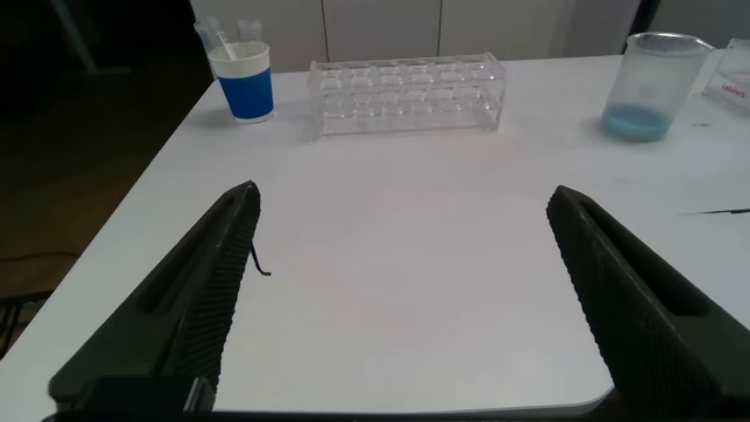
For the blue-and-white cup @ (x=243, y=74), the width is 63mm.
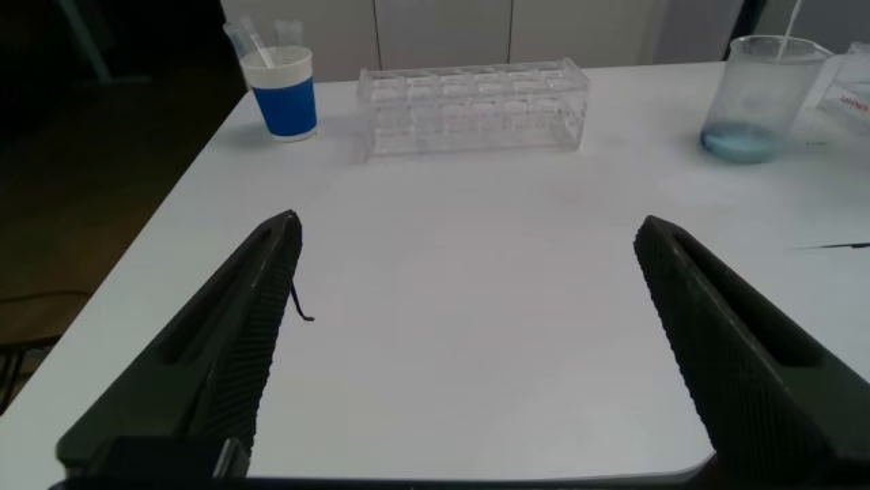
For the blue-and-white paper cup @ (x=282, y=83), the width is 62mm.
